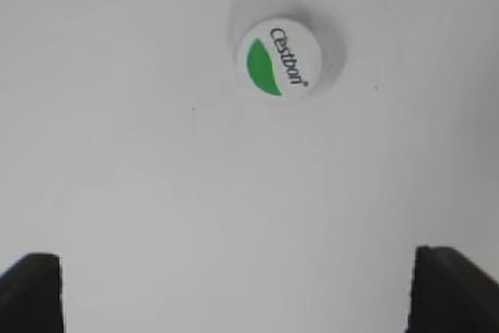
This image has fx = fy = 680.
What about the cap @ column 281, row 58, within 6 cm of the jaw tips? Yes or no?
no
